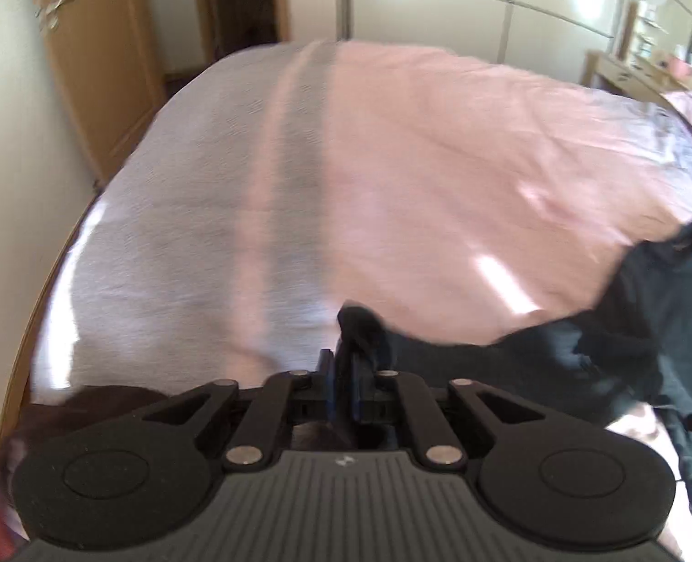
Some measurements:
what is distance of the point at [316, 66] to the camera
56.5 centimeters
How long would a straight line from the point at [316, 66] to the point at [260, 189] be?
37.1 centimeters
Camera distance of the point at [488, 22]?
126.8 centimeters
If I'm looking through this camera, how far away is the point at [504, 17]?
123.4 centimeters
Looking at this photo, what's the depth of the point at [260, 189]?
36.8 centimeters
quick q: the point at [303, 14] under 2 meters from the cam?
yep
